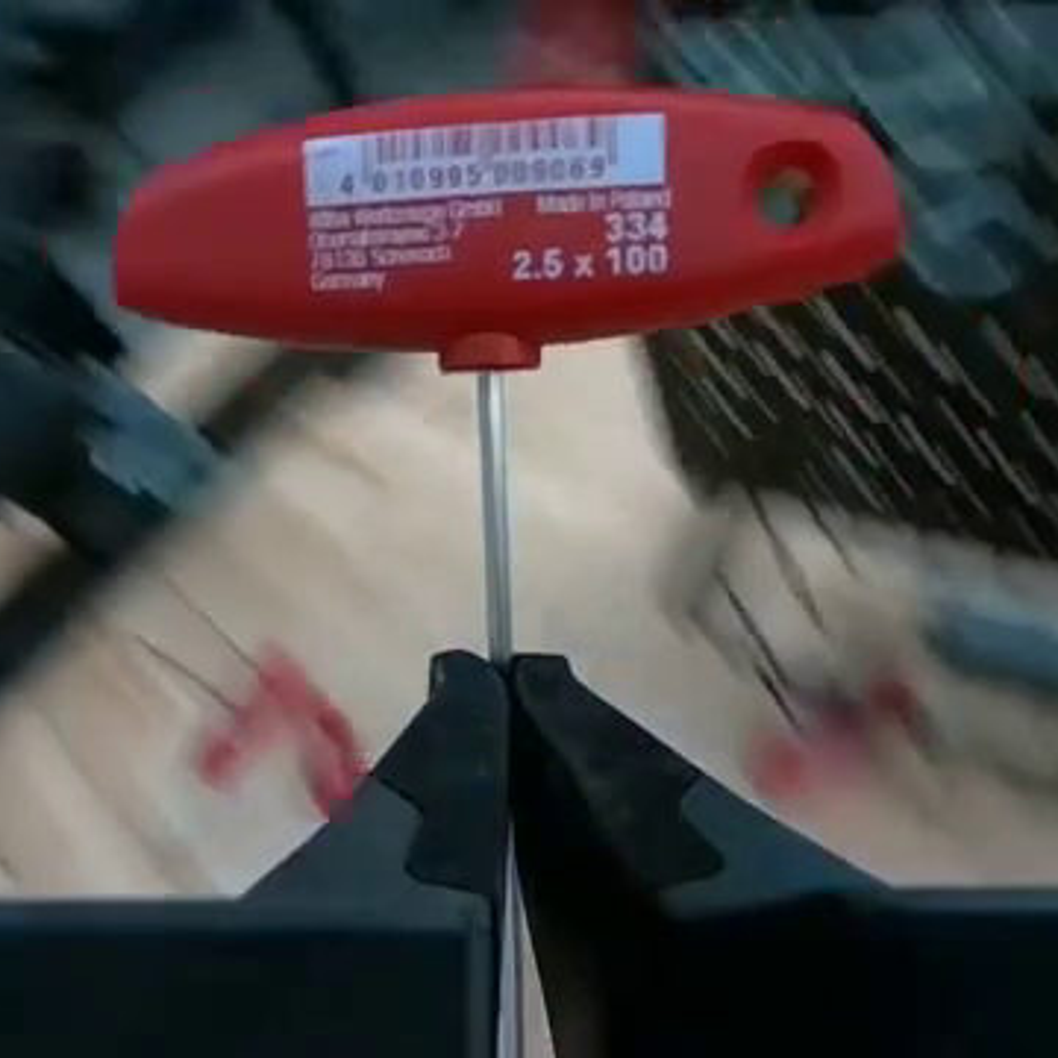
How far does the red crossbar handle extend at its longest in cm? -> 8.2 cm
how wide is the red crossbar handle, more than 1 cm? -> yep
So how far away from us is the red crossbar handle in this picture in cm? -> 10.0 cm
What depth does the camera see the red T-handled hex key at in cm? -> 9.8 cm
